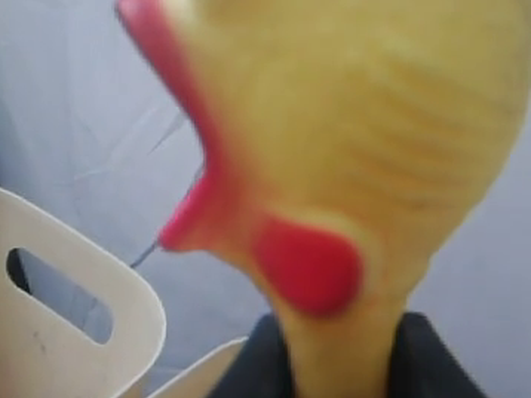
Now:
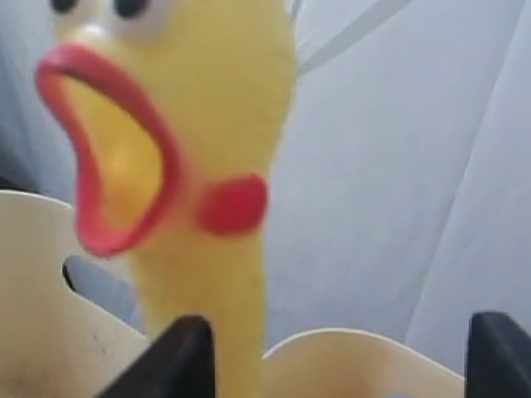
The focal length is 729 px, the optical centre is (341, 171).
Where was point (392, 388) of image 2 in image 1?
out of view
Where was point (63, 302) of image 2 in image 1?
[3, 298]
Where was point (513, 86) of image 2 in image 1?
hidden
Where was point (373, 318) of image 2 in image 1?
hidden
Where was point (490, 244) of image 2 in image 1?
[448, 263]
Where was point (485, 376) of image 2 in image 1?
on the gripper
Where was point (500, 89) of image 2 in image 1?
hidden
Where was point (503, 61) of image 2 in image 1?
hidden
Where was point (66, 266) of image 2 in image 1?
[10, 260]
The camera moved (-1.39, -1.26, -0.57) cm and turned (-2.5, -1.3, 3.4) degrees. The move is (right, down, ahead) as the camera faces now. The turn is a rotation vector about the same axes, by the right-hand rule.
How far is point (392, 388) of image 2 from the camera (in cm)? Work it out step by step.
Match in image 1: out of view, so can't triangulate
Depth by eye: about 38.0 cm
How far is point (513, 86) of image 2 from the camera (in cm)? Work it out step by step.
Match in image 1: hidden, so can't triangulate
Depth by eye: about 42.3 cm
